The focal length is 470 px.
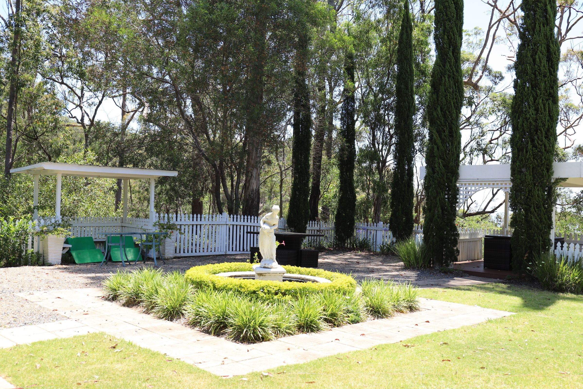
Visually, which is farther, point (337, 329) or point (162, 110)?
point (162, 110)

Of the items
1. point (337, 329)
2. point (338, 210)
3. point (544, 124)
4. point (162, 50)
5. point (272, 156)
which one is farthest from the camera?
point (272, 156)

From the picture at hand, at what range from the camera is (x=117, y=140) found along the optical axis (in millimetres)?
21016

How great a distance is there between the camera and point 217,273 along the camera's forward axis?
8.45 m

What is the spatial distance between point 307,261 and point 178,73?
304 inches

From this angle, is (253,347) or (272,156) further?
(272,156)

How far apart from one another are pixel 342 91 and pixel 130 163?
958 centimetres

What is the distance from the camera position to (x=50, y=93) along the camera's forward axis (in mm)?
21109

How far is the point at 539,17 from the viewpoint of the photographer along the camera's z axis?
37.3ft

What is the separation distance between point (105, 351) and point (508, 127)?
22856mm

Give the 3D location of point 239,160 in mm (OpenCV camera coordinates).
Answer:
(-1882, -1215, 16859)

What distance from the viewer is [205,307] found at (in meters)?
6.18

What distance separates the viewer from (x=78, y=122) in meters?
23.5

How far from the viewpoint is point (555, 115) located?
11.2m

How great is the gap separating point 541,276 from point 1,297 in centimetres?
1065

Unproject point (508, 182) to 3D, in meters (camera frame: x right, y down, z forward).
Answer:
(5.76, -0.32, 12.39)

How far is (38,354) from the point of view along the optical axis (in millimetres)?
4715

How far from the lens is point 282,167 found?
101ft

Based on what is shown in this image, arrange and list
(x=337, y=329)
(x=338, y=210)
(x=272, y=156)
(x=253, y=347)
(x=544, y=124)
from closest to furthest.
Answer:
(x=253, y=347), (x=337, y=329), (x=544, y=124), (x=338, y=210), (x=272, y=156)

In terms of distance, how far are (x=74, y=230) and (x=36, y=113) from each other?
9608 mm

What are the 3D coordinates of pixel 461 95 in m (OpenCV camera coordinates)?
(4.76, -2.76, 13.09)

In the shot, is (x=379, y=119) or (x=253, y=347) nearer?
(x=253, y=347)

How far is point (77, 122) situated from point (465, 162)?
19709 mm
